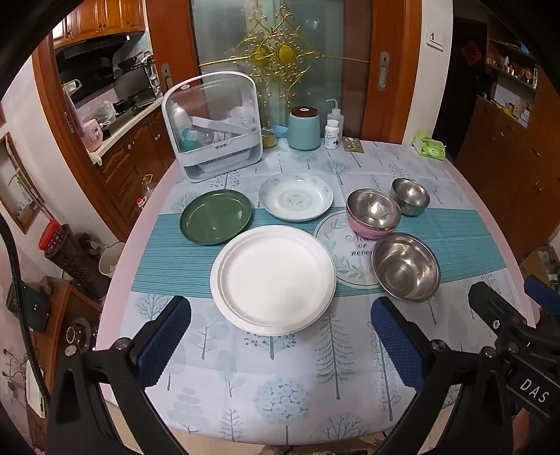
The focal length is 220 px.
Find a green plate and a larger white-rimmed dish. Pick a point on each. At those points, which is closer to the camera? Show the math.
Green plate: pixel (218, 214), depth: about 49.6 cm
Larger white-rimmed dish: pixel (273, 280), depth: about 38.7 cm
Compare the depths: 38.7 < 49.6
Closer to the camera: larger white-rimmed dish
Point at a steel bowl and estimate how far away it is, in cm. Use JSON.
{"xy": [411, 196], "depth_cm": 47.4}
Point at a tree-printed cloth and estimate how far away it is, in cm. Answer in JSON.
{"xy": [327, 381], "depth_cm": 27.0}
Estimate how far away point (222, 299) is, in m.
0.346
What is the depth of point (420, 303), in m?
0.335
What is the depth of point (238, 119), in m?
0.539
